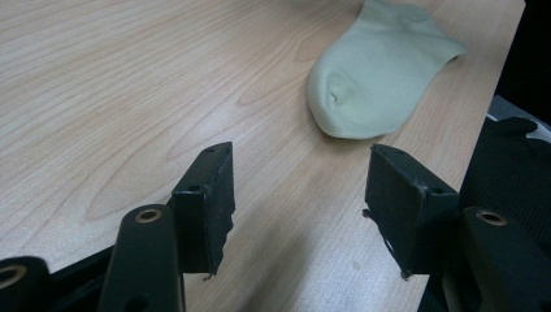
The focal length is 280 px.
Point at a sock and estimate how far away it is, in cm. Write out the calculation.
Location: (373, 72)
Edge pixels: (338, 40), (413, 105)
Size in pixels = √((413 − 338)² + (105 − 40)²) = 99 px
Real size ≈ 7.2 cm
Depth = focal length × real size ÷ size in pixels = 280 × 7.2 ÷ 99 = 20.4 cm
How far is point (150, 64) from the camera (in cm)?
15.9
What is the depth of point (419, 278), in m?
0.126
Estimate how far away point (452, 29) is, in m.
0.271
